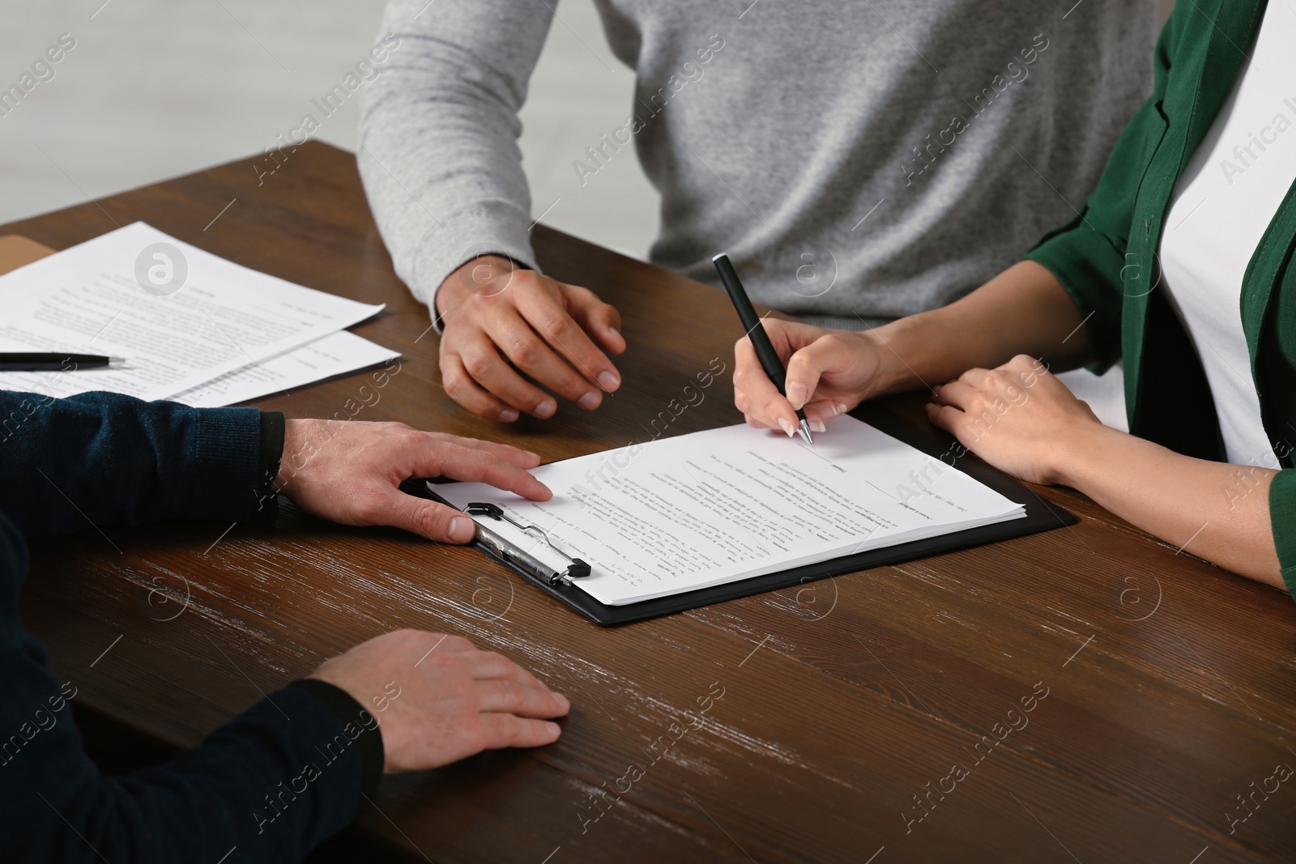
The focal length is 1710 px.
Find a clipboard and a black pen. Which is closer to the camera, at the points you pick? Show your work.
Clipboard: at (568, 569), depth ≈ 89.9 cm
Black pen: at (758, 336), depth ≈ 109.2 cm
Comparison: 89.9 < 109.2
Answer: clipboard
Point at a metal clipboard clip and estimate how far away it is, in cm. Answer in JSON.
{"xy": [524, 555], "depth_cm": 91.0}
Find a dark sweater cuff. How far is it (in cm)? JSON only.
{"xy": [353, 727], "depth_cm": 77.3}
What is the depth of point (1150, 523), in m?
0.984
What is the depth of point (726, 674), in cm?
84.9
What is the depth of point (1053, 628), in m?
0.901
